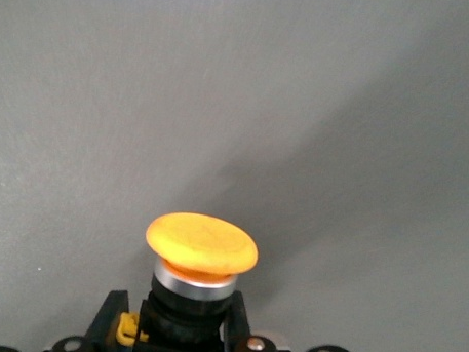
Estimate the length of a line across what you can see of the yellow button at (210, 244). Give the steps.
Actual size ≈ 3.8 cm
Edges: (147, 237), (257, 250)
Size in pixels = sqrt((257 - 147)^2 + (250 - 237)^2) = 111 px
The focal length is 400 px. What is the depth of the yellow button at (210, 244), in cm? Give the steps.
Depth = focal length * actual size / size in pixels = 400 * 3.8 / 111 = 13.7 cm
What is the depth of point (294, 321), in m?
0.214
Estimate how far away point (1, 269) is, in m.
0.206
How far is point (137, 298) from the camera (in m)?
0.211
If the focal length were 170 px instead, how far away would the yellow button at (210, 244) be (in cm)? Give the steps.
Depth = focal length * actual size / size in pixels = 170 * 3.8 / 111 = 5.8 cm
